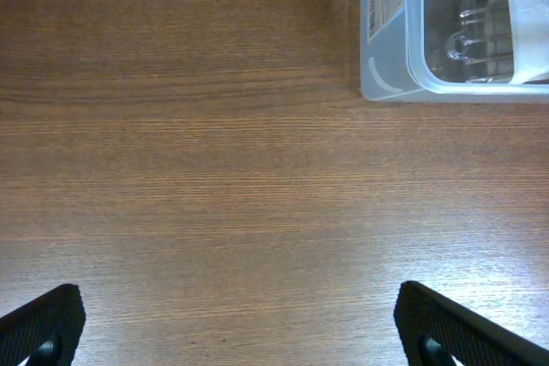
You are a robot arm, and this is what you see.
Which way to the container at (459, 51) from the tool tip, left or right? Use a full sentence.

In the photo, the container at (459, 51) is found to the right of the gripper.

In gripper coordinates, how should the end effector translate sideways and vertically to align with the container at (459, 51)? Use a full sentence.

Move the gripper 0.18 metres to the right and 0.05 metres up.

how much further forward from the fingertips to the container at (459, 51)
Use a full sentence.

The forward distance from the fingertips along the approach axis to the container at (459, 51) is 0.22 metres.

